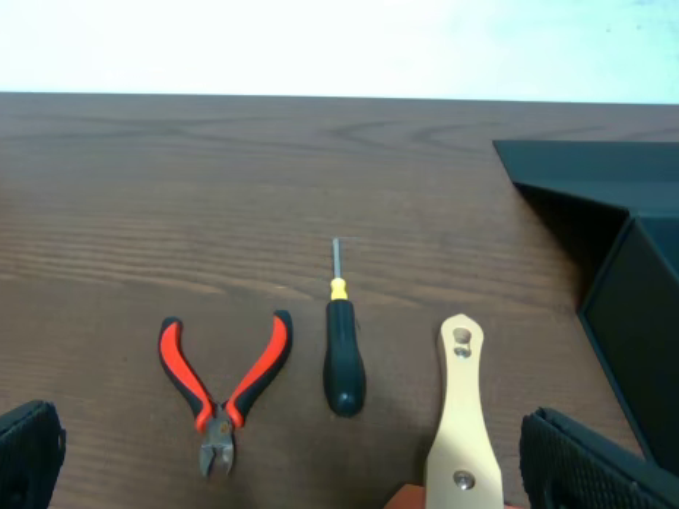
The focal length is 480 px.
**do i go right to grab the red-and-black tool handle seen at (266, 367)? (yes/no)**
No

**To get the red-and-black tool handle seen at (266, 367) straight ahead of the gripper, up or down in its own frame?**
Down

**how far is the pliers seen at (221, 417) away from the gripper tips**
~17.3 centimetres

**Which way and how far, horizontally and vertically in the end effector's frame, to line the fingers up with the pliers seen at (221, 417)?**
Left: 3.9 centimetres, then down: 11.5 centimetres

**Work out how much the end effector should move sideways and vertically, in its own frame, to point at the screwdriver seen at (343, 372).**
Right: 2.8 centimetres, then down: 9.8 centimetres

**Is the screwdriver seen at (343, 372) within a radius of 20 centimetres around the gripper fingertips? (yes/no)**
Yes

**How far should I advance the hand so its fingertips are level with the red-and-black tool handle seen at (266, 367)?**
~15.3 centimetres

